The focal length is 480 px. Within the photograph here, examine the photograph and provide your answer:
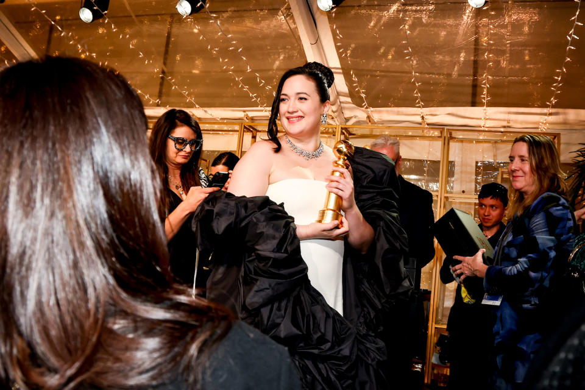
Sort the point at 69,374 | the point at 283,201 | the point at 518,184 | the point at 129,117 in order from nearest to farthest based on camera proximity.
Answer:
1. the point at 69,374
2. the point at 129,117
3. the point at 283,201
4. the point at 518,184

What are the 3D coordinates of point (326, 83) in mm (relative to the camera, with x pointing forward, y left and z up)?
(2324, -167, 539)

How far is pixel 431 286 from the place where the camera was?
6270mm

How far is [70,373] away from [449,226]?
316cm

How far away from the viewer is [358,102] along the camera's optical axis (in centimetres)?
640

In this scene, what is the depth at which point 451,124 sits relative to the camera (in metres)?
6.23

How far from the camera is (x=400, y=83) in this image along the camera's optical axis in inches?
237

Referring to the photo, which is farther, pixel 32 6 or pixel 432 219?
pixel 32 6

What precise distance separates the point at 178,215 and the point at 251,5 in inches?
142

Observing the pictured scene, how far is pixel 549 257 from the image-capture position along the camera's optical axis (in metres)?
2.41

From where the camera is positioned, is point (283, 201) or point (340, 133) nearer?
point (283, 201)

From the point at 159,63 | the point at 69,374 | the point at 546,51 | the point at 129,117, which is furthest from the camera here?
the point at 159,63

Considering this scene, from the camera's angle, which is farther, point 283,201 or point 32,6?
point 32,6

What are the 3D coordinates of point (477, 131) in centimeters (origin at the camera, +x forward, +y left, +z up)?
(611, -235, 81)

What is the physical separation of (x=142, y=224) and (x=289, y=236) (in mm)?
1120

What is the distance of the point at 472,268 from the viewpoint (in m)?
3.05

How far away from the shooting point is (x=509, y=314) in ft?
8.21

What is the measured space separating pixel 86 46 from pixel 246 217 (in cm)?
543

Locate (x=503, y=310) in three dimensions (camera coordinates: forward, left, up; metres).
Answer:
(2.54, -1.12, -0.61)

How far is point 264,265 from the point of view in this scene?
180cm

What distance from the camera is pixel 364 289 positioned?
2170mm

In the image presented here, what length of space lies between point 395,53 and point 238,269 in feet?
14.2

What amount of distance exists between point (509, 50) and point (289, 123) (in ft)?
13.2
